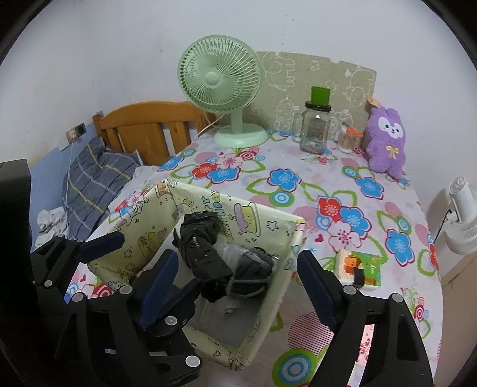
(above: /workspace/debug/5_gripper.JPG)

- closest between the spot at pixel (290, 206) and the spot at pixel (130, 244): spot at pixel (130, 244)
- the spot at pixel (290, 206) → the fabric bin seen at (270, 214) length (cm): 15
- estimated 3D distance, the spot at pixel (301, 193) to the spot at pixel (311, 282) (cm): 29
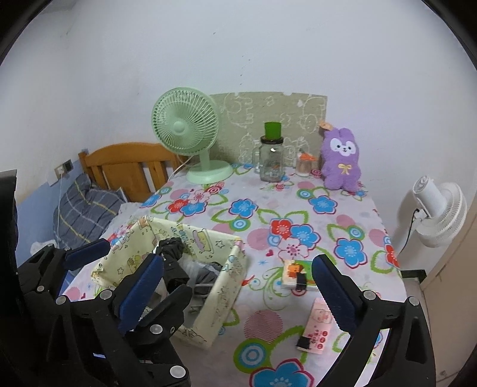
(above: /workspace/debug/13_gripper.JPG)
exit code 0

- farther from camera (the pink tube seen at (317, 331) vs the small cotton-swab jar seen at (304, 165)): small cotton-swab jar
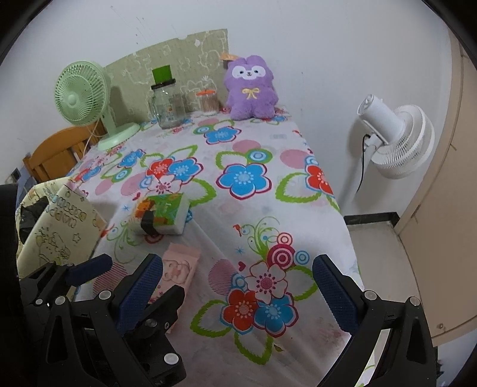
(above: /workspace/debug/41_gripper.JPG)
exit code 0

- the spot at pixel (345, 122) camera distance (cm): 56
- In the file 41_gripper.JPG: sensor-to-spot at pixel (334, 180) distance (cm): 76
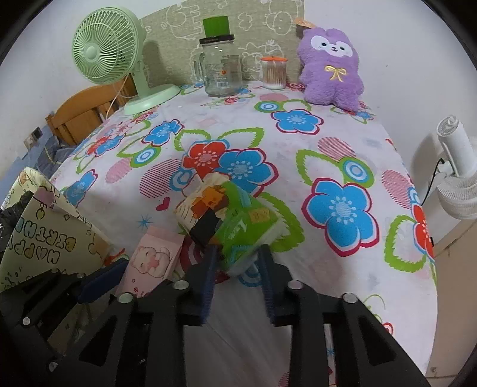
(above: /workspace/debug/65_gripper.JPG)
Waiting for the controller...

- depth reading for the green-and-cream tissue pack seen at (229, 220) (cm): 12
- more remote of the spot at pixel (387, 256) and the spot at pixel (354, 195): spot at pixel (354, 195)
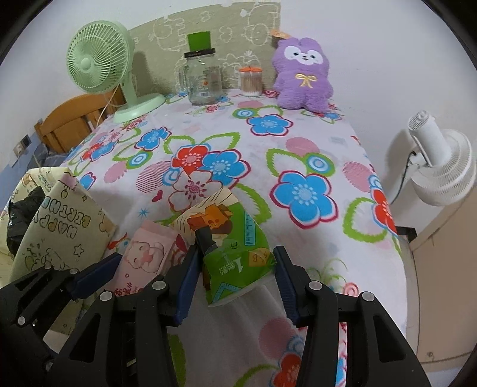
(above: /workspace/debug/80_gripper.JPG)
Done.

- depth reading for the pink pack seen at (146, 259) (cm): 13
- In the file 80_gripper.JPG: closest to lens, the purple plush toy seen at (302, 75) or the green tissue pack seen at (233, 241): green tissue pack
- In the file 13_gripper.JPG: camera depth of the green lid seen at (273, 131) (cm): 51
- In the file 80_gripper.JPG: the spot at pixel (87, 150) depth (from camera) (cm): 34
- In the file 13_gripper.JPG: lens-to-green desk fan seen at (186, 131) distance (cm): 47
